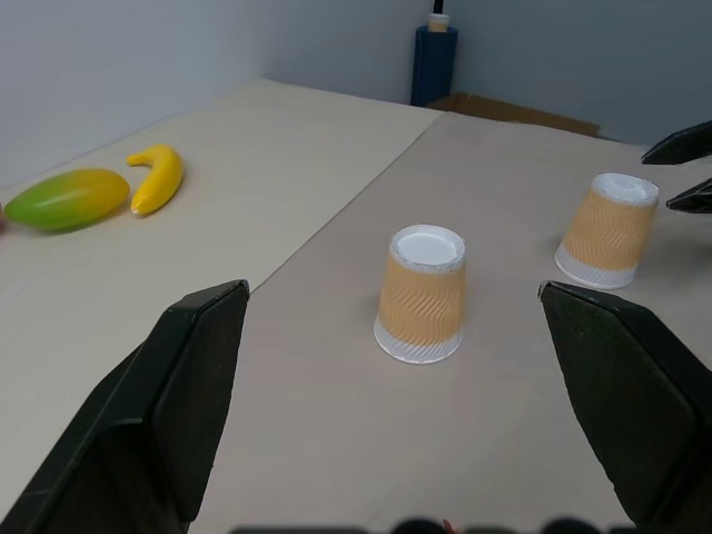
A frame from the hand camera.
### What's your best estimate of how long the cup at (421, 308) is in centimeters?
Around 10.0 cm, longest side.

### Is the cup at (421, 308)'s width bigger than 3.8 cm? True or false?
true

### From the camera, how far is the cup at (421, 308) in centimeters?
29.8 cm, roughly.

